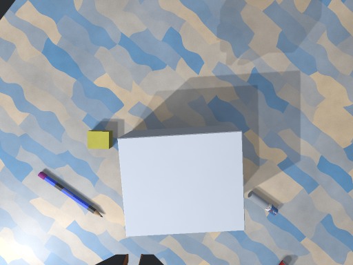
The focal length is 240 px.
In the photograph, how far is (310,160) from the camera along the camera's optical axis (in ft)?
1.056

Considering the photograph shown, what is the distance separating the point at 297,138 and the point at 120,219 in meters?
0.267

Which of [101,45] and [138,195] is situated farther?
[101,45]

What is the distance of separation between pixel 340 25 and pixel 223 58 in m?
0.154

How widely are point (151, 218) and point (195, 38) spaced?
8.82 inches

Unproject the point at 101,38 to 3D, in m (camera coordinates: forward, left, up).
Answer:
(0.306, 0.097, 0.121)

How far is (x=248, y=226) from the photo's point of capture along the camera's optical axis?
0.333 metres

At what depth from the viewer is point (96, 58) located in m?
0.309

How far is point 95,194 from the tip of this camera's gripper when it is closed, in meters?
0.217

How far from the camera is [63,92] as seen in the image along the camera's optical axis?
31.4 cm

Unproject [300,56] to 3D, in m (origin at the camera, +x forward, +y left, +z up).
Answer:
(0.307, -0.160, 0.098)

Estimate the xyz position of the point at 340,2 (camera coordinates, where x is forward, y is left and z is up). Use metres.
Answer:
(0.299, -0.207, 0.164)

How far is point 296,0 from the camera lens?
299mm

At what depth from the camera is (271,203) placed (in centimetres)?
32.9

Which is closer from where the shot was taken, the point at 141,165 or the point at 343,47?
the point at 141,165

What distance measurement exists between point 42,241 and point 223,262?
0.852ft

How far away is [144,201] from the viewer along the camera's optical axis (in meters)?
0.251

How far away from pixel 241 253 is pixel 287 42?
29.3cm

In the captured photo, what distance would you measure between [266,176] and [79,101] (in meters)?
0.272

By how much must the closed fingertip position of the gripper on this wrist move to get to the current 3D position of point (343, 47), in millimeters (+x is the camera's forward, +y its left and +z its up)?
(173, -238, 179)

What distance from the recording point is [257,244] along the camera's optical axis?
33.6cm

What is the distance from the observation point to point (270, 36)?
0.304 metres

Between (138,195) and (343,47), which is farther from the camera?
(343,47)

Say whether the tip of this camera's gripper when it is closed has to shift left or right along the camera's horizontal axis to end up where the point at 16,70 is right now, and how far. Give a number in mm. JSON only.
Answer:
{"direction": "left", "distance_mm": 186}
